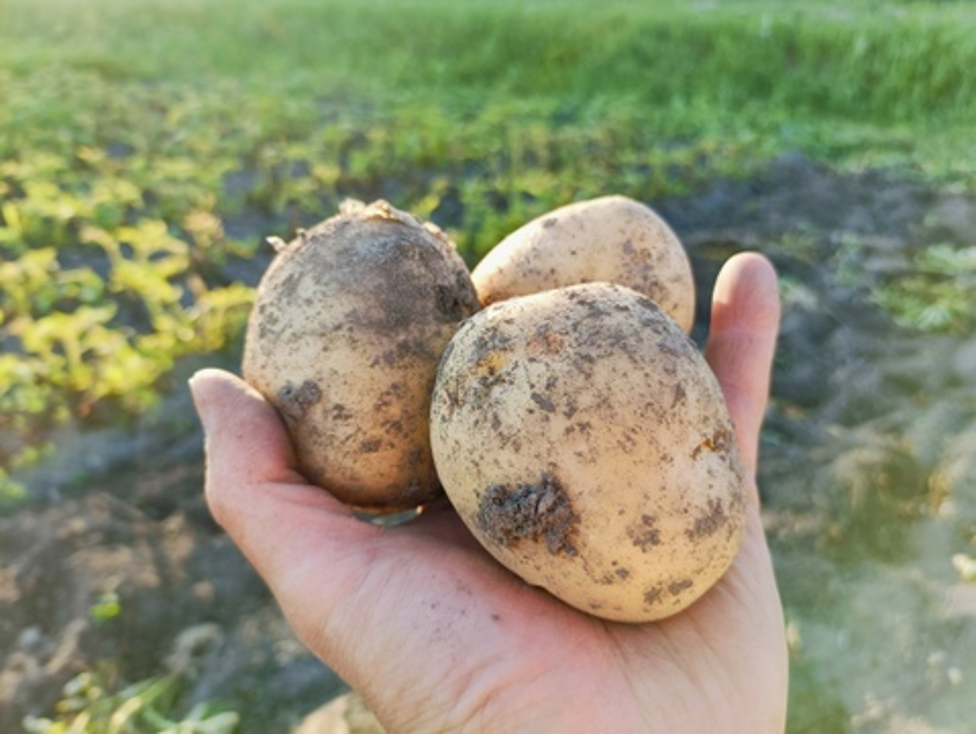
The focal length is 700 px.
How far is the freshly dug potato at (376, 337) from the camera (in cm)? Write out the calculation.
Opposite edges: (360, 201), (360, 507)
True size ≈ 8.2 cm
Apparent size = 507 − 201 = 306 px
Distance from the camera = focal length × true size ÷ apparent size = 700 × 8.2 ÷ 306 = 18.8 cm
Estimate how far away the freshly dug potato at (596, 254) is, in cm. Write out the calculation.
Opposite edges: (472, 270), (696, 301)
True size ≈ 7.1 cm
Apparent size = √((696 − 472)² + (301 − 270)²) = 226 px
Distance from the camera = focal length × true size ÷ apparent size = 700 × 7.1 ÷ 226 = 22.0 cm
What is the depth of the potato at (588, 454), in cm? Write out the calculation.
Opposite edges: (600, 282), (600, 619)
True size ≈ 8.1 cm
Apparent size = 619 − 282 = 337 px
Distance from the camera = focal length × true size ÷ apparent size = 700 × 8.1 ÷ 337 = 16.8 cm
